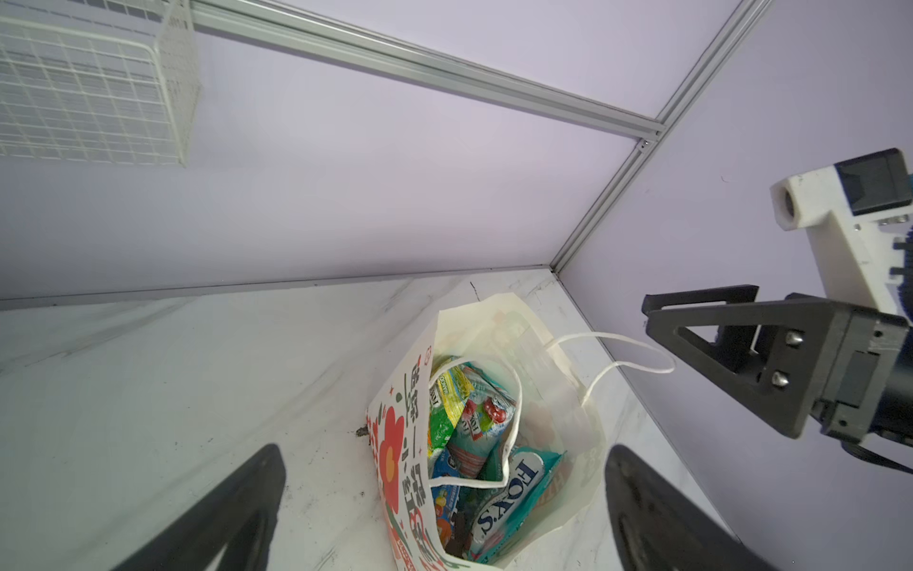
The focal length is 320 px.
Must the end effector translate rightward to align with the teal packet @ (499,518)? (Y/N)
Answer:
Y.
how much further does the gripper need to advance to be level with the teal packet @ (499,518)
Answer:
11.5 centimeters.
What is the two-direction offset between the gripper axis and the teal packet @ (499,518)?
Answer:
Right by 5.1 centimeters / down by 23.5 centimeters.
